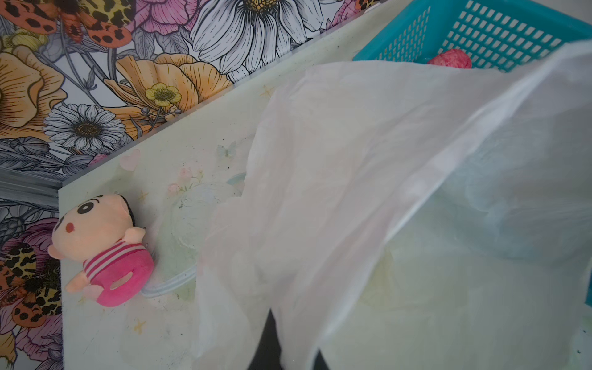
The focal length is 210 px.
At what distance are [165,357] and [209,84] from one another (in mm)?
488

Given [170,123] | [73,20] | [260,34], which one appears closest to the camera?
[73,20]

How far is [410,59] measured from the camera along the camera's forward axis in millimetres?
378

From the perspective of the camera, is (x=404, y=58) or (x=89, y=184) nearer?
(x=404, y=58)

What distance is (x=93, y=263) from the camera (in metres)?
0.328

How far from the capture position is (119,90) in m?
0.398

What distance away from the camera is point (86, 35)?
313 mm

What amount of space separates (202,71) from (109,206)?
0.972ft

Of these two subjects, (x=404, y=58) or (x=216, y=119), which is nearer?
(x=404, y=58)

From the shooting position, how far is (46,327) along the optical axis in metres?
0.401

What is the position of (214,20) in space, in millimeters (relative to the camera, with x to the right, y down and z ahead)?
(-135, -266, 371)

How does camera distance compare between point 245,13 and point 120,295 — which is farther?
point 245,13

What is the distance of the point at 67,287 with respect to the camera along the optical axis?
0.323m

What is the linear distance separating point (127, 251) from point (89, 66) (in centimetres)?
29.6

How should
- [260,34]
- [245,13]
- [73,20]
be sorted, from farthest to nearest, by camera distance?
1. [260,34]
2. [245,13]
3. [73,20]

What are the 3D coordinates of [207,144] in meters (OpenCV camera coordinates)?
(-0.173, -0.069, 0.439)

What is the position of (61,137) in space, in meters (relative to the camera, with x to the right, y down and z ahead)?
(-0.464, -0.080, 0.421)

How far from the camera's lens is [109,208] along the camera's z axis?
0.353 metres

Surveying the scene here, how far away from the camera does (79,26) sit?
11.90 inches

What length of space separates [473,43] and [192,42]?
481 mm

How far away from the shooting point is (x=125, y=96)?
412 mm

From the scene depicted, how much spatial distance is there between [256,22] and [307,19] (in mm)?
116

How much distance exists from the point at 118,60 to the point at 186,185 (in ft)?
0.755
